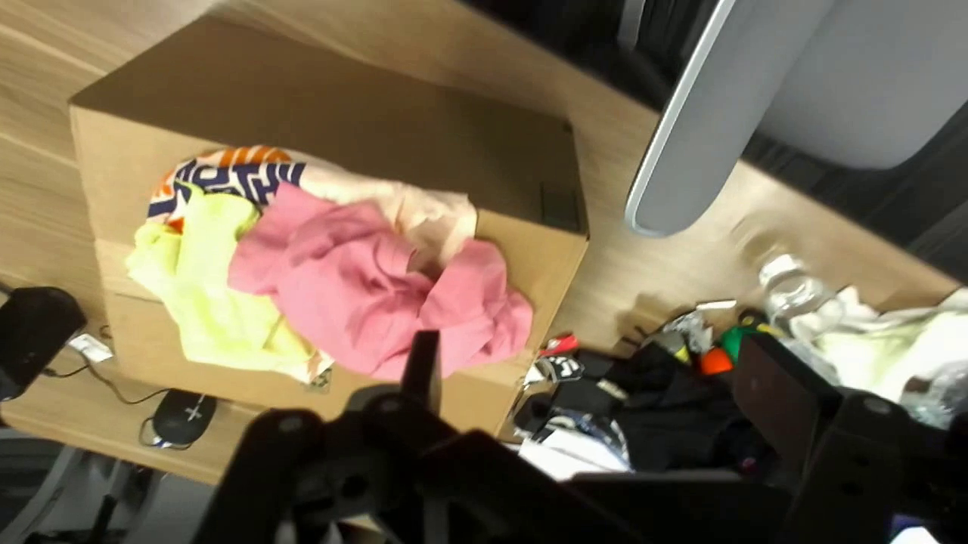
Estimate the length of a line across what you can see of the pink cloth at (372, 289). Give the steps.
True size: about 27.0 cm
Endpoints: (238, 243), (525, 342)
Apparent size = sqrt((525 - 238)^2 + (342 - 243)^2) = 304 px
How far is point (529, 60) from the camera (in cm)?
67.0
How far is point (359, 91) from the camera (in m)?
0.612
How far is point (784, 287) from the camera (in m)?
0.819
